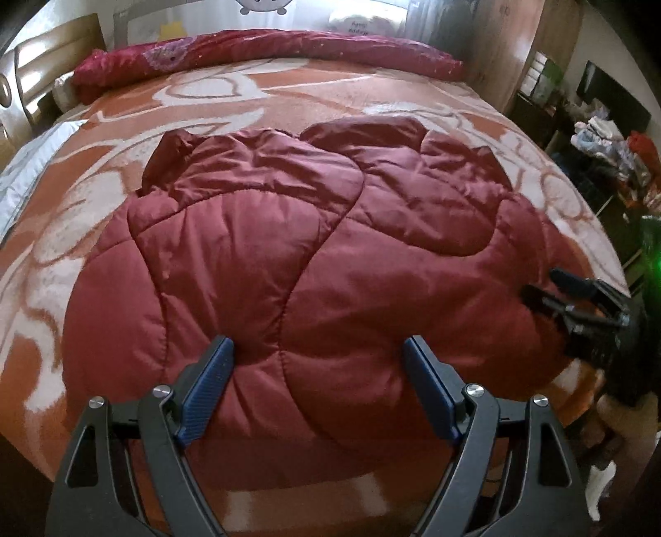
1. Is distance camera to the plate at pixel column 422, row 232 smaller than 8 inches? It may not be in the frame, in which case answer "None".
None
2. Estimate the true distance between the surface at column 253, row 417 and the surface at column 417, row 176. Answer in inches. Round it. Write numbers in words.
seven inches
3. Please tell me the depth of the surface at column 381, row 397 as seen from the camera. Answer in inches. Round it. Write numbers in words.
four inches
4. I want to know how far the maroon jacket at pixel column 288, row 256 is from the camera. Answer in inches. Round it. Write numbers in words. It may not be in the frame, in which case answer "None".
five inches
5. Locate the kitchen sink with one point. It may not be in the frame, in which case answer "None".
None
